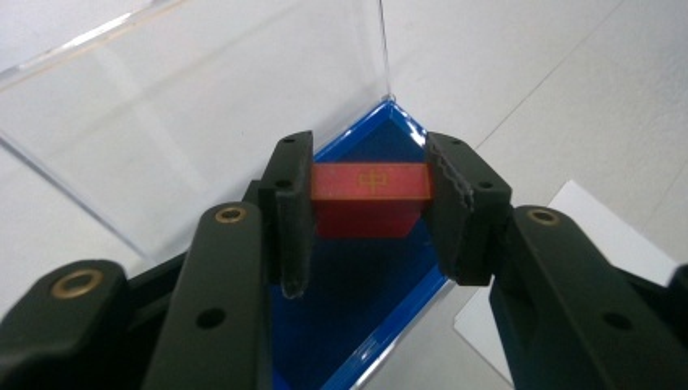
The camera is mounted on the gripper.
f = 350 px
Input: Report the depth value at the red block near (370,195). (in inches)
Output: 4.0 inches.
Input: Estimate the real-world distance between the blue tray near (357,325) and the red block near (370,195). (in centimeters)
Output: 6.6 centimeters.
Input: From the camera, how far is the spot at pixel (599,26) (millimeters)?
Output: 246 millimeters.
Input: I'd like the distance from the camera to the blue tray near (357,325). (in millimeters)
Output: 141 millimeters.
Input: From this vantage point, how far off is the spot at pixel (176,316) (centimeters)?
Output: 5.2 centimeters.
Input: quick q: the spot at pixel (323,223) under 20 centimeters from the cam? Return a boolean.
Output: True
